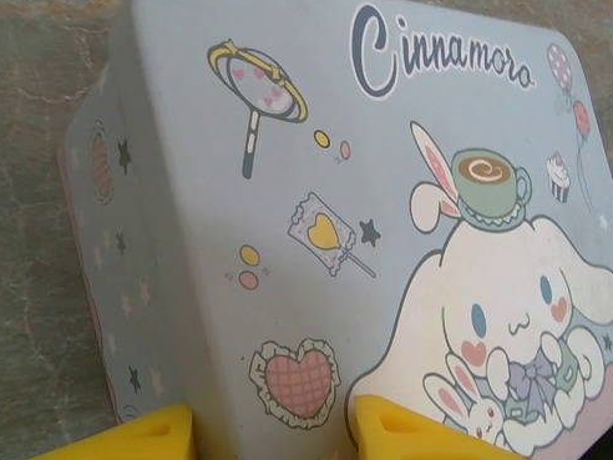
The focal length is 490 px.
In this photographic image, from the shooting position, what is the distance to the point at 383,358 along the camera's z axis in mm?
97

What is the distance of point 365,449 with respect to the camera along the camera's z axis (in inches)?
2.82

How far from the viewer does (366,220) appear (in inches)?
4.05

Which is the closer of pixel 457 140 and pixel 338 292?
pixel 338 292

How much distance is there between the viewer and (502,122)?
0.141m

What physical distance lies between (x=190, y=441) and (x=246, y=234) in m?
0.035

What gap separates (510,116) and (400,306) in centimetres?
7.4

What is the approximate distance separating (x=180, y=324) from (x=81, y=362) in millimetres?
65

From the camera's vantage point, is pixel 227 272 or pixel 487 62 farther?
pixel 487 62

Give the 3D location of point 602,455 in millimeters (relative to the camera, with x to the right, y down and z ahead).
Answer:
(117, 89, 199)

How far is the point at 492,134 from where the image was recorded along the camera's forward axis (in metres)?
0.137

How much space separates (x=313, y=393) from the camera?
8.5cm

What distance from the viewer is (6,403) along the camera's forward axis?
117mm

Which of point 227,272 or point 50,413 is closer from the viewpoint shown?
point 227,272

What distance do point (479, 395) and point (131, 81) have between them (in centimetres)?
9.9

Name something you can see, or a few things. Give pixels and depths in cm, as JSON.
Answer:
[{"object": "tin", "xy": [373, 196], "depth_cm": 10.5}]

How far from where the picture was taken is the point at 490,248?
0.126 metres

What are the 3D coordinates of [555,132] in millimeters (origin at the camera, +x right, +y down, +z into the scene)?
(77, -30, 159)
